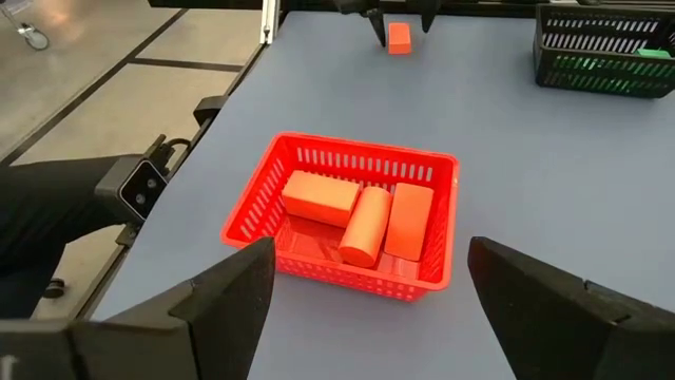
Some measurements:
- the orange cylinder at [366, 227] fingertip range (centimeters): 14.2
- the red tray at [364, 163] forward offset from the gripper tips along the gripper's axis (centimeters): 17.4
